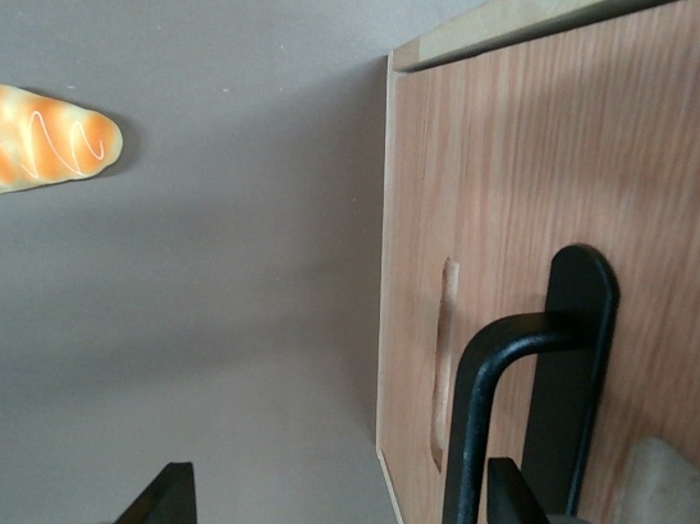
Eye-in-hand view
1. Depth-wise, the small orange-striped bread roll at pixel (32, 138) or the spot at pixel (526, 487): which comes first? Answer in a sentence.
In the depth comparison of the small orange-striped bread roll at pixel (32, 138) and the spot at pixel (526, 487), the closer one is the spot at pixel (526, 487).
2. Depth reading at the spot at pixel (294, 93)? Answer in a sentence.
Seen from the camera, the spot at pixel (294, 93) lies at a depth of 35.3 centimetres.
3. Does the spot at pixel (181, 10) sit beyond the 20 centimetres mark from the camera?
Yes
